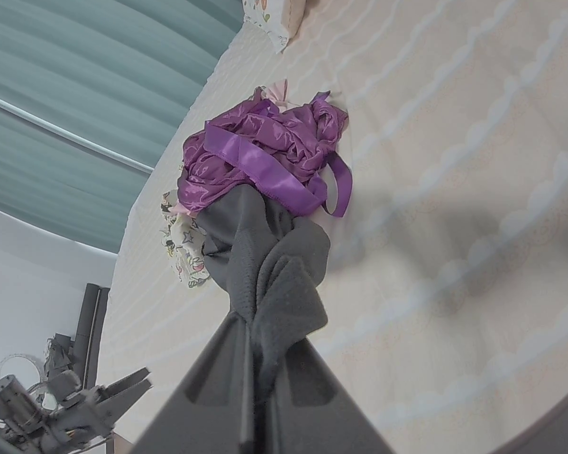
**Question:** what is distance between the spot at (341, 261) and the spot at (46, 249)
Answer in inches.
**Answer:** 127.9 inches

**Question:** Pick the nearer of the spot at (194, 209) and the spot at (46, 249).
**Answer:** the spot at (194, 209)

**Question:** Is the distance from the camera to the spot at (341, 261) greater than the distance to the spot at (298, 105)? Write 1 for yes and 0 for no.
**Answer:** 0

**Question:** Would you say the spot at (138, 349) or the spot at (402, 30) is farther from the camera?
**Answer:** the spot at (138, 349)

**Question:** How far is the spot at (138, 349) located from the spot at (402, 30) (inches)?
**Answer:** 37.8 inches

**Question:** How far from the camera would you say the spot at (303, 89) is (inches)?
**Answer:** 15.1 inches

